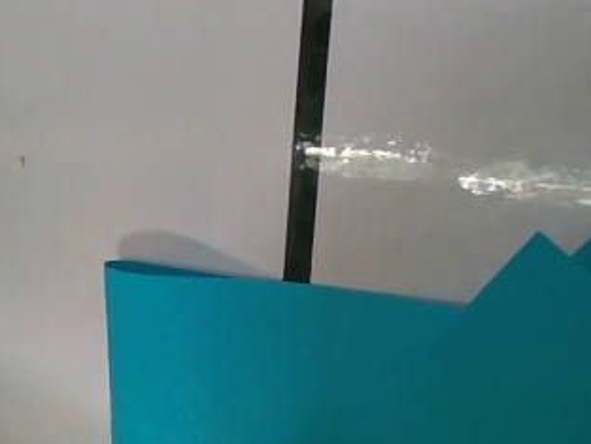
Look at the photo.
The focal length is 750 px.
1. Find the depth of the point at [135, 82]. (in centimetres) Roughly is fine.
10 cm
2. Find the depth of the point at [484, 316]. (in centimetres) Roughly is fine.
7 cm
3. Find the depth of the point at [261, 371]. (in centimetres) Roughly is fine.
9 cm
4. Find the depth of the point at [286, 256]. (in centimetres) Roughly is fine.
9 cm
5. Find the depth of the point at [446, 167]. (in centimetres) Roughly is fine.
8 cm
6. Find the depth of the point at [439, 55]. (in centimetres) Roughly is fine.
8 cm
